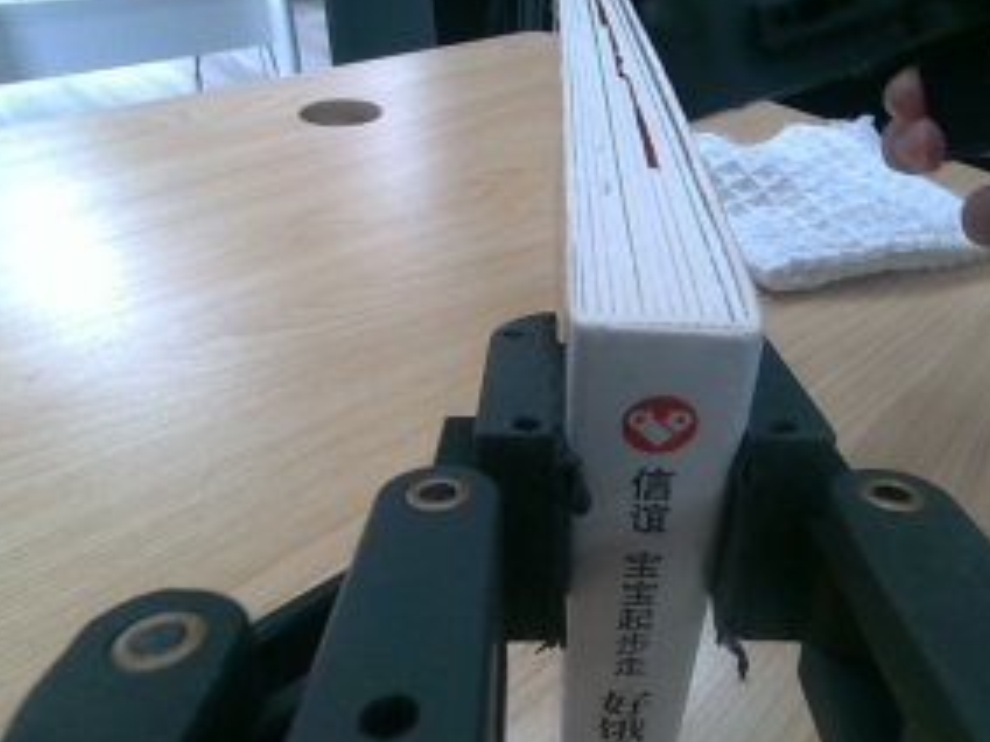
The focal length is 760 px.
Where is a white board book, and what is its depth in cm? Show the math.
Position in the image: (662, 330)
Opposite edges: (568, 392), (750, 390)
Apparent size = √((750 − 568)² + (392 − 390)²) = 182 px
True size ≈ 1.8 cm
Distance = focal length × true size / apparent size = 760 × 1.8 / 182 = 7.5 cm
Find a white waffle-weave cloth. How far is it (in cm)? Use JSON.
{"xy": [837, 218], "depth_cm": 33.6}
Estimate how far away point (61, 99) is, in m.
1.677
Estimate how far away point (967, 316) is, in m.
0.314
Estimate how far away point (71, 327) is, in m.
0.270
